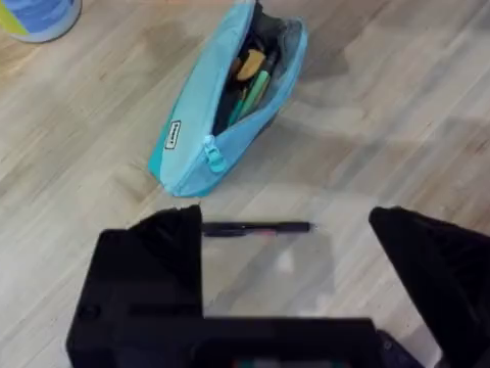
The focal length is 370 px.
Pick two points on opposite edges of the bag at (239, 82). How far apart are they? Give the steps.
Real size ≈ 23.2 cm
Opposite edges: (169, 192), (280, 19)
Size in pixels = √((280 − 169)² + (192 − 19)²) = 206 px
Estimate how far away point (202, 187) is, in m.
0.403
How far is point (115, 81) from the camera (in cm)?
45.9
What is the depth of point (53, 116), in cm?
45.1
